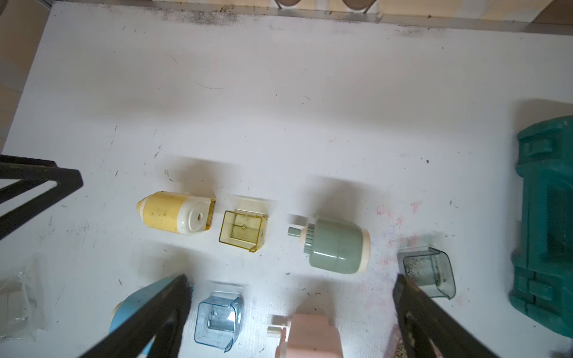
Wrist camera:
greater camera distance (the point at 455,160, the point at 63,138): The point at 63,138.
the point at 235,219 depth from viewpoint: 32.0 cm.
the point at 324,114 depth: 33.7 cm.
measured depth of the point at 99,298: 31.9 cm.
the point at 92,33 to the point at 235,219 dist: 46.9 cm.
